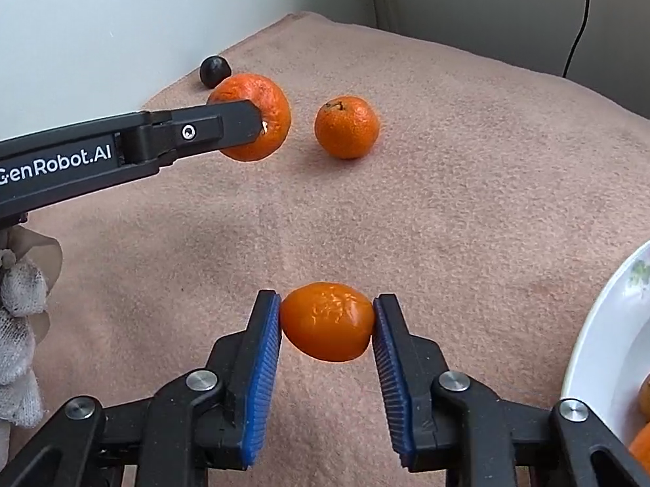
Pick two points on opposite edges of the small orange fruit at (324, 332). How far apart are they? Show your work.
Physical span ~ 2.2 cm
Edges: (321, 360), (331, 282)
Span in the image = sqrt((331 - 321)**2 + (360 - 282)**2) = 79 px
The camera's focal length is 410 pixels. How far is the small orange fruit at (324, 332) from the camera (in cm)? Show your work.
Distance from the camera = focal length * physical span / span in the image = 410 * 2.2 / 79 = 11.4 cm
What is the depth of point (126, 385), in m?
0.16
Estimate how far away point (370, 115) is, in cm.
22.5
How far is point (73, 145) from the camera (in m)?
0.09
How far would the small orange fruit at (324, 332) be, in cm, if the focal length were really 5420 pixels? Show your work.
Distance from the camera = focal length * physical span / span in the image = 5420 * 2.2 / 79 = 150.9 cm
